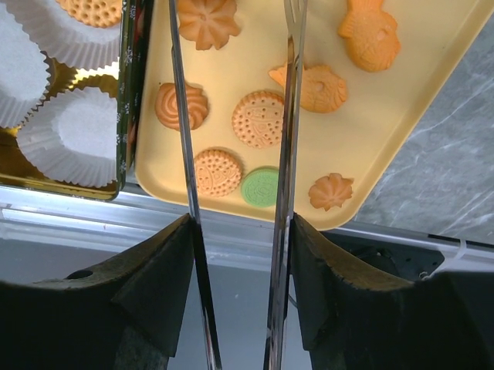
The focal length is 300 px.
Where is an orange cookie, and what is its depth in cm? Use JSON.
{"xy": [258, 115], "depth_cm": 24.3}
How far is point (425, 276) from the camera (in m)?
0.391
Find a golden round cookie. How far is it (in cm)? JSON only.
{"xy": [96, 13], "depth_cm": 18.9}
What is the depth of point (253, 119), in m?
0.245
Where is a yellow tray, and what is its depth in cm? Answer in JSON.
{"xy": [353, 142], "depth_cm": 27.5}
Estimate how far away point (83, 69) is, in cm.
19.9
